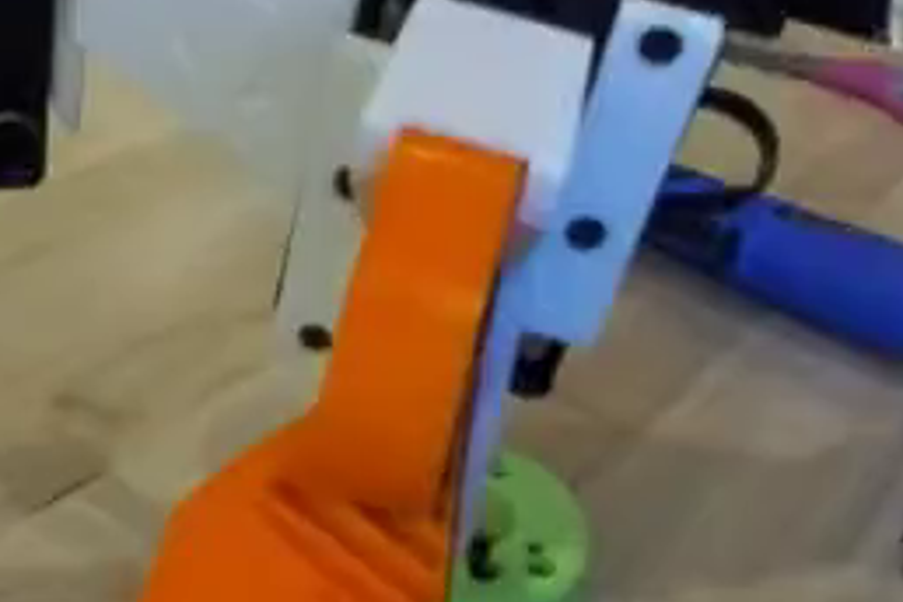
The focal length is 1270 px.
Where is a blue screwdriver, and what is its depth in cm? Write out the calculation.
Location: (817, 267)
Edges: (815, 323), (849, 224)
Size in pixels = sqrt((849 - 815)^2 + (323 - 224)^2) = 105 px
Physical size ≈ 4.5 cm
Depth = focal length * physical size / size in pixels = 1270 * 4.5 / 105 = 54.4 cm
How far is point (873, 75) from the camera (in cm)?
83.0
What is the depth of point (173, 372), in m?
0.512
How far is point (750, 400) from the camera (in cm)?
53.0
